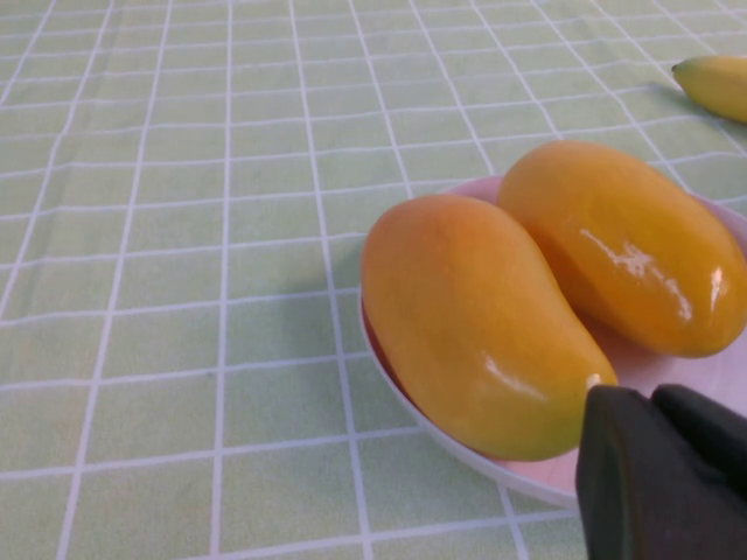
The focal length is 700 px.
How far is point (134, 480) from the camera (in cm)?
24.5
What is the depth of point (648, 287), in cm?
23.9
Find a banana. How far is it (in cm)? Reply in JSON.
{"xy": [712, 78], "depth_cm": 41.3}
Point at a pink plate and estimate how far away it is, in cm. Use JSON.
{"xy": [717, 376], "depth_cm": 27.1}
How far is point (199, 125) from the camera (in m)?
0.426
